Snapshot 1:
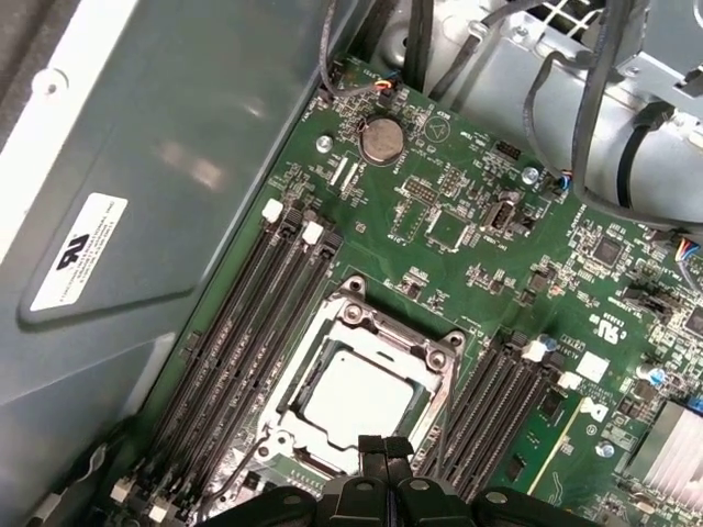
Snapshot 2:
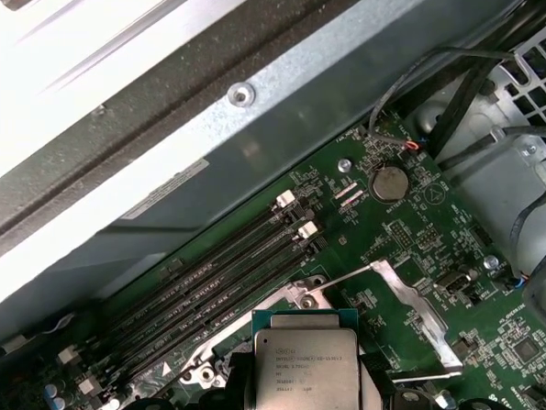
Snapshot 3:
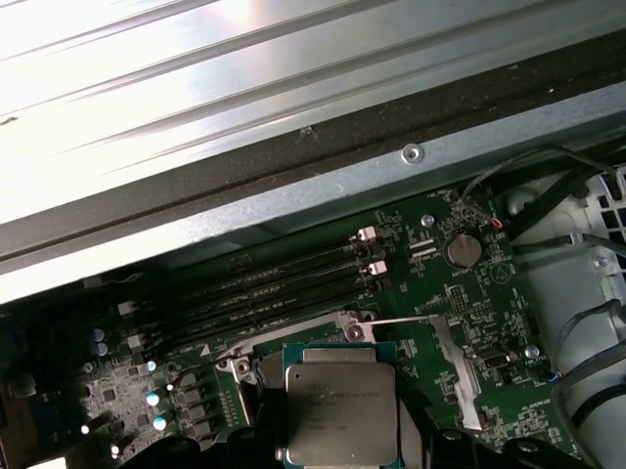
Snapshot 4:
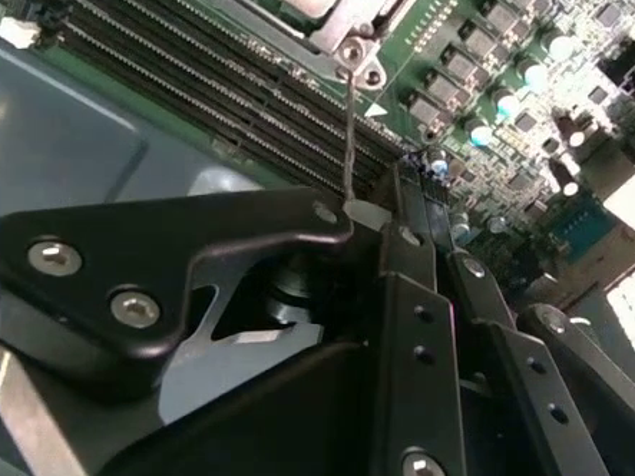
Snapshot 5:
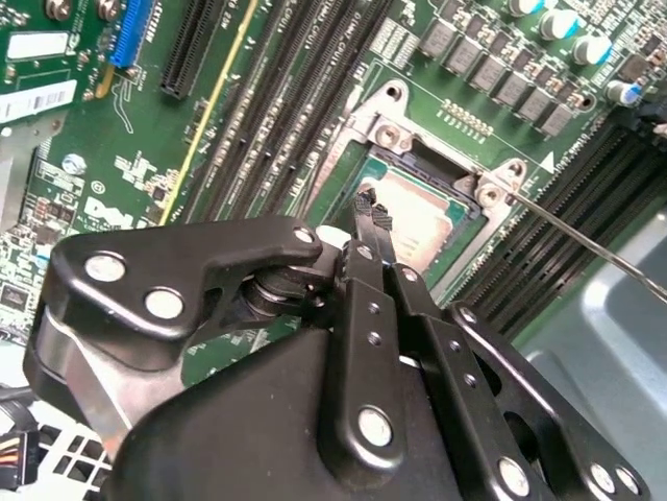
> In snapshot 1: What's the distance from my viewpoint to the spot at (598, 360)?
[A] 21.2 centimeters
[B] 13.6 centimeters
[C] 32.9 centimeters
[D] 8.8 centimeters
A
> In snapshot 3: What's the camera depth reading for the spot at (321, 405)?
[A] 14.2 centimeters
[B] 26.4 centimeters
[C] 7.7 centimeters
A
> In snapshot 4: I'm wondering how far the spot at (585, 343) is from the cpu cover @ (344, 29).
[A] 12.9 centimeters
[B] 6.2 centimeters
A
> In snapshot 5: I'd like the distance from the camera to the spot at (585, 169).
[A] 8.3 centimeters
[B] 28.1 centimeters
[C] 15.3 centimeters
C
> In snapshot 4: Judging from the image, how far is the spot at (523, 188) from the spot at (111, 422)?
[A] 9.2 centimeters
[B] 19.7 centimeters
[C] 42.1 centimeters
B
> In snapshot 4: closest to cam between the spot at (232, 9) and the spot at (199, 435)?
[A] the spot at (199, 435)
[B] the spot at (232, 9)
A
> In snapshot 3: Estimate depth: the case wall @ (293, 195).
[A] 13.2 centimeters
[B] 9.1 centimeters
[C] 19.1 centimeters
B
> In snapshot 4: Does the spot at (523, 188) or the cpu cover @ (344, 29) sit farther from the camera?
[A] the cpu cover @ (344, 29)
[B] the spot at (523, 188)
B
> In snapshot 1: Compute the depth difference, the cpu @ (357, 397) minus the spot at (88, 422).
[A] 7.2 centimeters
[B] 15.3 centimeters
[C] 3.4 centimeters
C
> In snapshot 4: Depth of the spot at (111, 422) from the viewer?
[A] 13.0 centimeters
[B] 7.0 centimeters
B
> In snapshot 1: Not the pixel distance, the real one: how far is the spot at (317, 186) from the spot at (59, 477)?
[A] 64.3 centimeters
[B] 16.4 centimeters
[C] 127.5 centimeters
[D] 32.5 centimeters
B
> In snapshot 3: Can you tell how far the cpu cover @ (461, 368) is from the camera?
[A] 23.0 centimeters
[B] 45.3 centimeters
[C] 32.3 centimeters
A
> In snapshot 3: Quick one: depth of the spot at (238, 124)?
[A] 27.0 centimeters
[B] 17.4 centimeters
A
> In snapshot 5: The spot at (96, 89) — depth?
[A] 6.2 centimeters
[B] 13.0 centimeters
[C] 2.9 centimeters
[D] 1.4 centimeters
B
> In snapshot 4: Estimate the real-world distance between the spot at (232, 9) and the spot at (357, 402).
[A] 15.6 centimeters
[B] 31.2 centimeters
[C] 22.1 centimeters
A
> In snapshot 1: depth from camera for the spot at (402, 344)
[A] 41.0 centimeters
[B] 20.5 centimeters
B
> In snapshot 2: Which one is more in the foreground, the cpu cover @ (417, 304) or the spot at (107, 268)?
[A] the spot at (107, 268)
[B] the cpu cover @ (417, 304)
A
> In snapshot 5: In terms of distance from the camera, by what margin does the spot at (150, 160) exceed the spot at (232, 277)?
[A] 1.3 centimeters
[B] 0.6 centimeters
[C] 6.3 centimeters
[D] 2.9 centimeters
C
